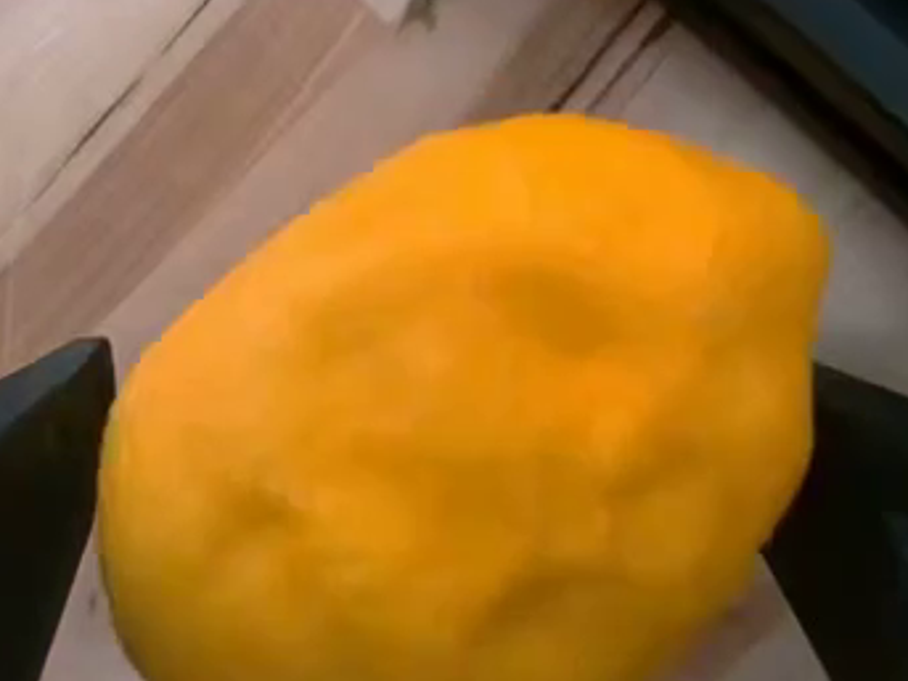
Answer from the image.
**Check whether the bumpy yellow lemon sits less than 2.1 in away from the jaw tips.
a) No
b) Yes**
b) Yes

